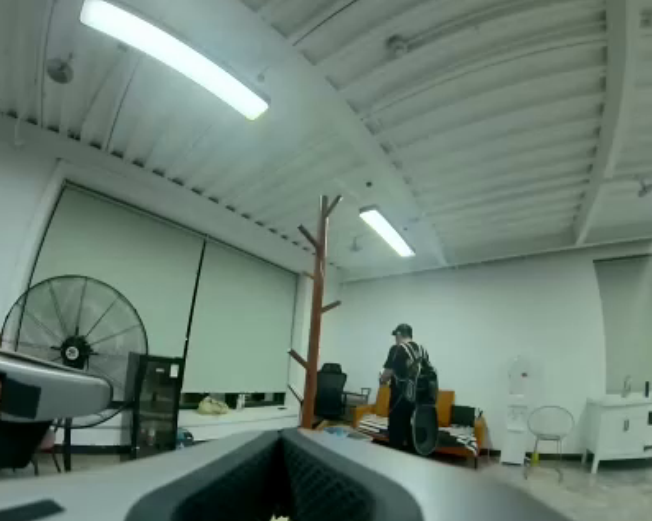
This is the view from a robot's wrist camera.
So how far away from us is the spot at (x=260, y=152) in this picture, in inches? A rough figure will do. 85 inches
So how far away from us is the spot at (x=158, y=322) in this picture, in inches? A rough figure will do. 88 inches
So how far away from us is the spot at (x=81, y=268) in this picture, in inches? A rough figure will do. 68 inches
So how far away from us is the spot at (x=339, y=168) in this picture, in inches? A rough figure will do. 93 inches
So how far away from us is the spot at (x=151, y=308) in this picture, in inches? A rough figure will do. 88 inches
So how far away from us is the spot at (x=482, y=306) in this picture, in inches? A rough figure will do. 132 inches
